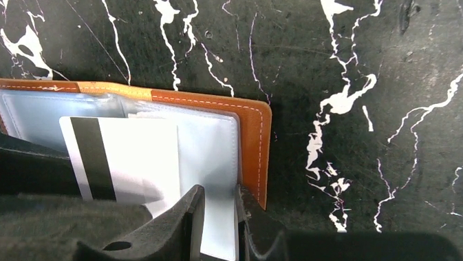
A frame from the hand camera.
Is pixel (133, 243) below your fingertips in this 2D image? Yes
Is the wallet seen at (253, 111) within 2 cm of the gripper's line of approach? No
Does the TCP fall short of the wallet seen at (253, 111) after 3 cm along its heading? No
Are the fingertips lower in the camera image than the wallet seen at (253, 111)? Yes
